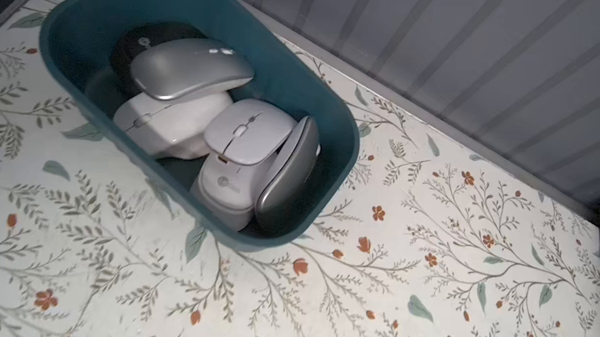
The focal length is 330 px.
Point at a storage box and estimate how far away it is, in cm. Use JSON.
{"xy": [329, 122], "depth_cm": 31.8}
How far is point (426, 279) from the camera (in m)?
0.348
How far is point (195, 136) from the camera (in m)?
0.299
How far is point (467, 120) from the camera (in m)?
0.448
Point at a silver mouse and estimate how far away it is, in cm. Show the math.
Position in the image: (191, 68)
Endpoints: (134, 81), (242, 55)
Apparent size = √((242 - 134)² + (81 - 55)²) = 111 px
Actual size ≈ 10.2 cm
Depth = focal length × actual size / apparent size = 330 × 10.2 / 111 = 30.3 cm
